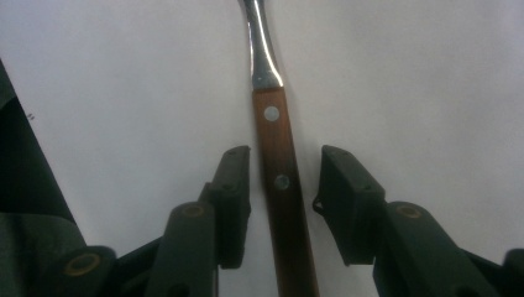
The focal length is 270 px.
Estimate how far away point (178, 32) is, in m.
0.117
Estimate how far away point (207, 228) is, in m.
0.061
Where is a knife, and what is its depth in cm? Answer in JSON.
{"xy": [288, 224], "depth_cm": 9.9}
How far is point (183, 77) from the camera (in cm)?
11.7
